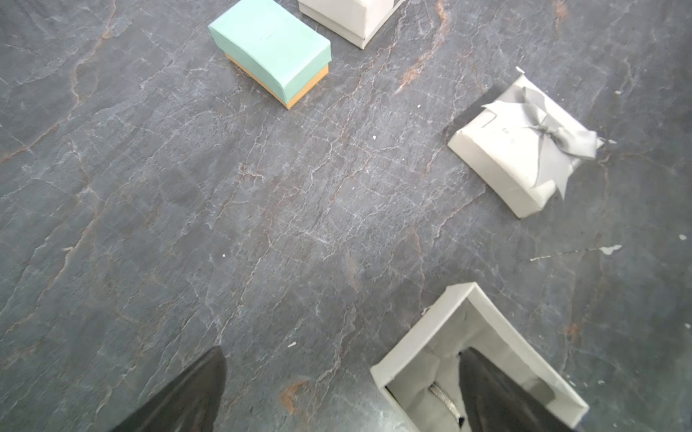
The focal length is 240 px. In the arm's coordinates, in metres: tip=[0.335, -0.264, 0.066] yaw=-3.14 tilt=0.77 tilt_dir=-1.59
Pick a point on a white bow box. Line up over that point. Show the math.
White bow box: at (498, 147)
Going straight down, the gripper lands at: (342, 333)
Offset right in the image ≈ 0.107 m
Offset up in the image ≈ 0.112 m
Image right, in the arm's axes = (cos(yaw), sin(yaw)) = (cos(-3.14), sin(-3.14)) = (-1.000, -0.002)
Image up, in the arm's axes = (-sin(yaw), cos(yaw)) = (0.002, -1.000)
Move = offset right · image right + offset up · image up = 0.107 · (-1.000, -0.002) + 0.112 · (0.002, -1.000) = (-0.107, -0.112) m
New position = tip + move = (0.335, -0.264) + (-0.107, -0.112) = (0.228, -0.376) m
Length of the move = √((-0.107)² + (-0.112)²) = 0.155 m
Lined up already (within 0.02 m)? 0.155 ≥ 0.02, so no
